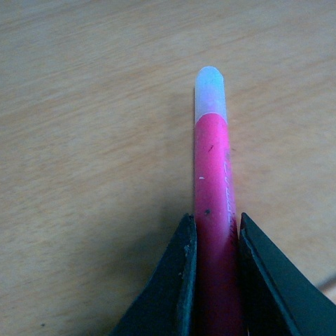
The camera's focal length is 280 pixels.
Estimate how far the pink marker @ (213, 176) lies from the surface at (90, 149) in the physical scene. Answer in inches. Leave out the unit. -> 2.7
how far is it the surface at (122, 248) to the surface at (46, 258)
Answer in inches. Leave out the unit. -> 1.2
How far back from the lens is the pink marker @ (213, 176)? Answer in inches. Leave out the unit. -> 4.1
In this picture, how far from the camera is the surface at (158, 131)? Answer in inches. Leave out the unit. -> 5.6
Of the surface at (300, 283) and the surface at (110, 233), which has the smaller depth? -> surface at (300, 283)
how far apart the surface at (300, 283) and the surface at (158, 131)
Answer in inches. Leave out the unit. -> 3.8
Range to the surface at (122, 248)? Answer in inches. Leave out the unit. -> 4.3
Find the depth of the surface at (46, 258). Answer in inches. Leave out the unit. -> 4.4
